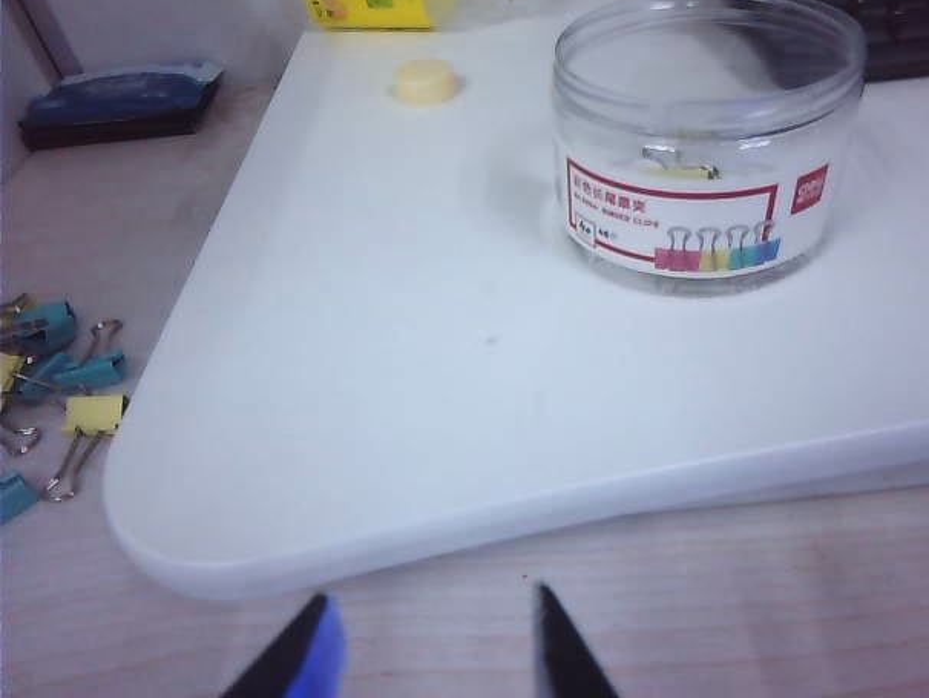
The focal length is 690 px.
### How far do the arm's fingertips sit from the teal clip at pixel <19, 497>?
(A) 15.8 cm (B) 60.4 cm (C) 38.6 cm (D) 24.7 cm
D

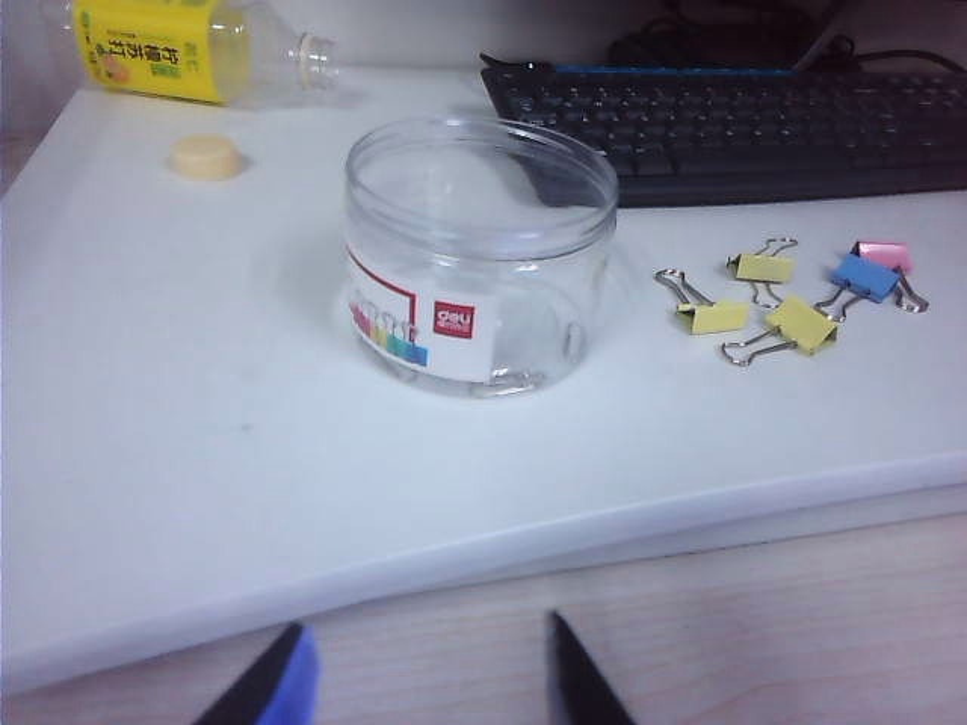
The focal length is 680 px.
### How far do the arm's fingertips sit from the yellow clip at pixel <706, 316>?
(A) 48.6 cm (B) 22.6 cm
B

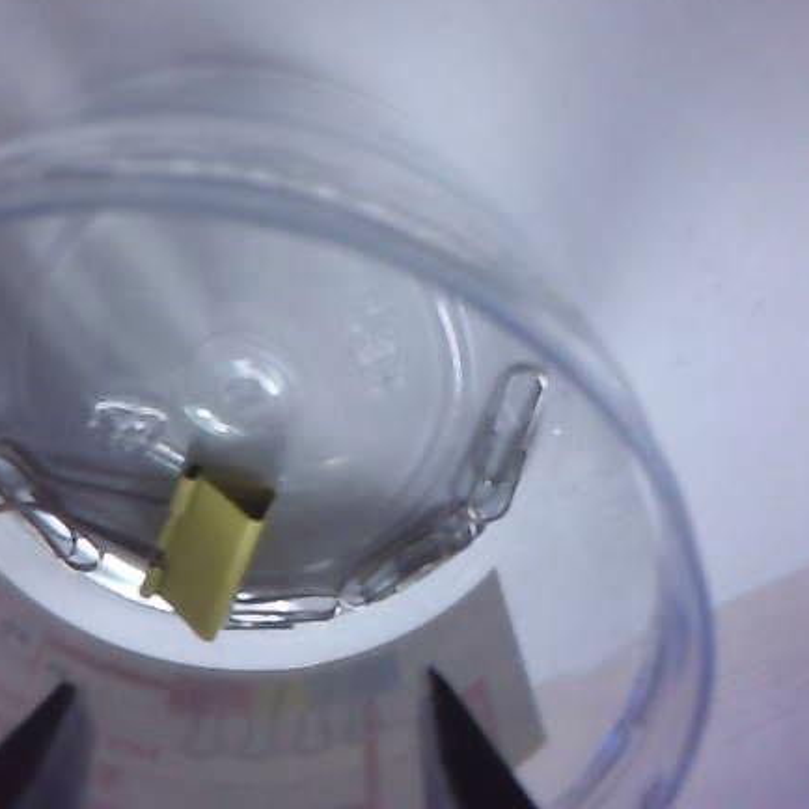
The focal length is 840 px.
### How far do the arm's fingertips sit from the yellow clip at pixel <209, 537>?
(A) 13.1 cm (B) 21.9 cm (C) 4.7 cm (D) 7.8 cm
C

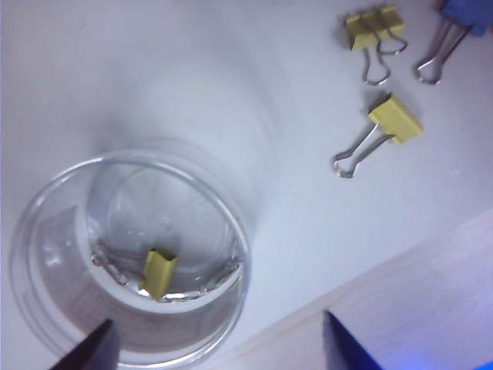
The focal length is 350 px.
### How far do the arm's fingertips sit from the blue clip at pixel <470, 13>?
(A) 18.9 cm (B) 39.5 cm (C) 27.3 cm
A

